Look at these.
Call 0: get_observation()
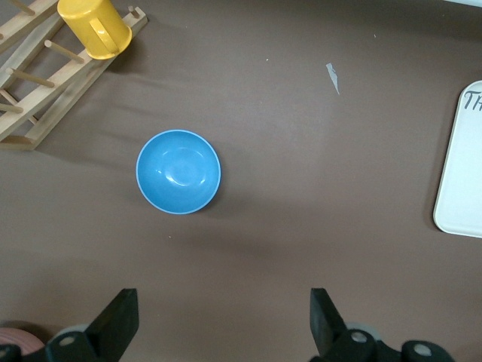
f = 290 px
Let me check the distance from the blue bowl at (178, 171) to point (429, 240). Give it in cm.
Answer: 47.0 cm
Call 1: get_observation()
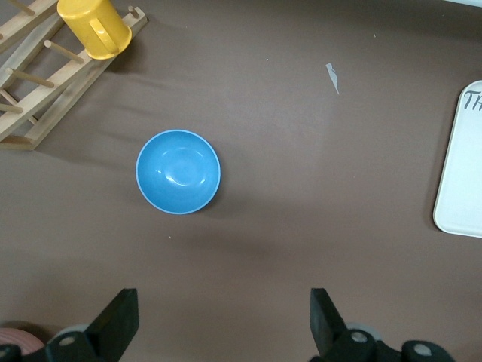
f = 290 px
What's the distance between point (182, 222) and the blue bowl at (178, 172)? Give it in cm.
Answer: 9.2 cm
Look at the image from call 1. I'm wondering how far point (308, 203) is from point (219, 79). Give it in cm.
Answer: 26.5 cm
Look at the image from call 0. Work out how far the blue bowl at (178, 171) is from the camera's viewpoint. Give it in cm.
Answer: 50.2 cm
